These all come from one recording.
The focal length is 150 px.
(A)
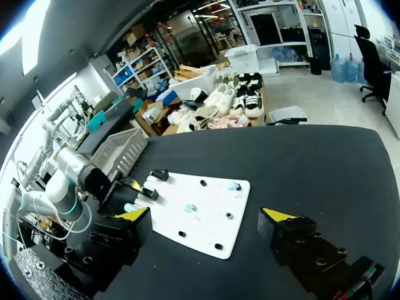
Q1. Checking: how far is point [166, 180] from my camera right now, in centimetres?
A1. 38.1 centimeters

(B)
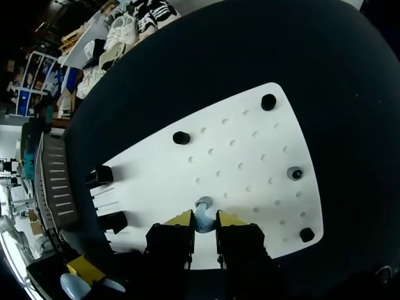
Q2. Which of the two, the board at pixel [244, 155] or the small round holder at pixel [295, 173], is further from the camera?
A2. the board

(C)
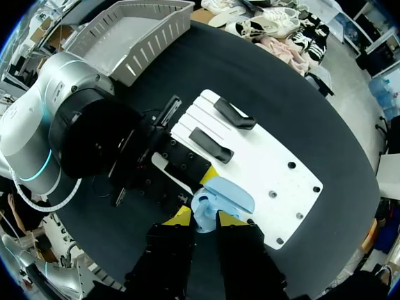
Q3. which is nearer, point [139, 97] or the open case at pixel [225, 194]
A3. the open case at pixel [225, 194]

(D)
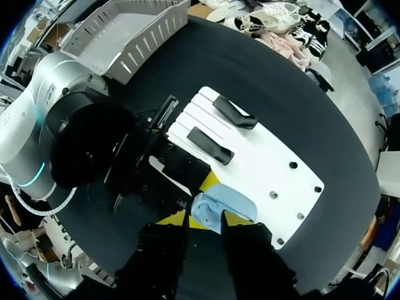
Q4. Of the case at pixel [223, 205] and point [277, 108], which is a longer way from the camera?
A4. point [277, 108]

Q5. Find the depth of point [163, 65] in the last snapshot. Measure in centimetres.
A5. 25.0 centimeters

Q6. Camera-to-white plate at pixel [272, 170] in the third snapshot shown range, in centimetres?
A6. 22.2 centimeters

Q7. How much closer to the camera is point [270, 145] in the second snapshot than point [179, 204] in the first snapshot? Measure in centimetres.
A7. 20.1 centimeters

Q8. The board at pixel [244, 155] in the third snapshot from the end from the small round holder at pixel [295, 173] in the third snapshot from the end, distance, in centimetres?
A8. 4.5 centimeters

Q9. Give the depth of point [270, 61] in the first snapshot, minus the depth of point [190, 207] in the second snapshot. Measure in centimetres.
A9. 116.9 centimeters

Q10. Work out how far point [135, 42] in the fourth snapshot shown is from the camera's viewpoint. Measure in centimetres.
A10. 18.6 centimeters

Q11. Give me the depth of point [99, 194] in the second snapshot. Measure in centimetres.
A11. 18.4 centimeters

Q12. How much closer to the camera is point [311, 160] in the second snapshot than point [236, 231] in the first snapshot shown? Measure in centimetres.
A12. 12.4 centimeters

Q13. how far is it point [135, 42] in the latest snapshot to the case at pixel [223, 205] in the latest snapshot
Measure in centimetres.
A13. 27.8 centimeters

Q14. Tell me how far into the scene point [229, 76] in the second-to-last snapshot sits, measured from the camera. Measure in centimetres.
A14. 25.2 centimeters

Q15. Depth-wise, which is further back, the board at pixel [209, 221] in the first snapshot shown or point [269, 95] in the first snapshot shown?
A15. point [269, 95] in the first snapshot shown

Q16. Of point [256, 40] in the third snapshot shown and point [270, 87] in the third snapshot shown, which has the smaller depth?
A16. point [270, 87] in the third snapshot shown

